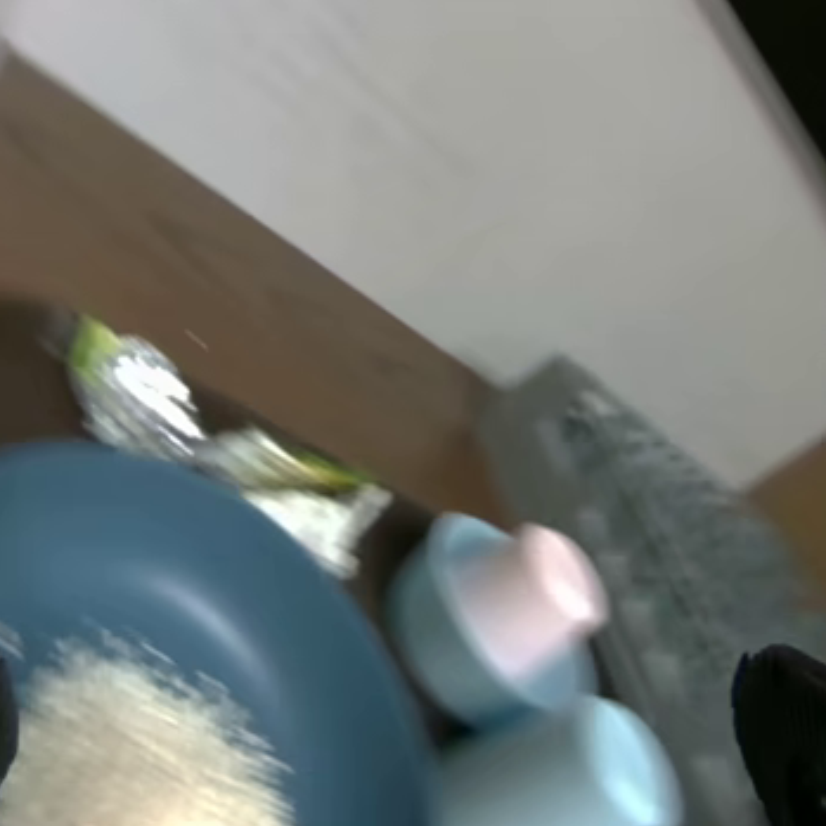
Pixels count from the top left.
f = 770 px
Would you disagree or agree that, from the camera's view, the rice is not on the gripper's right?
Agree.
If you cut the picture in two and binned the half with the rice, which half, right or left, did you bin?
Left.
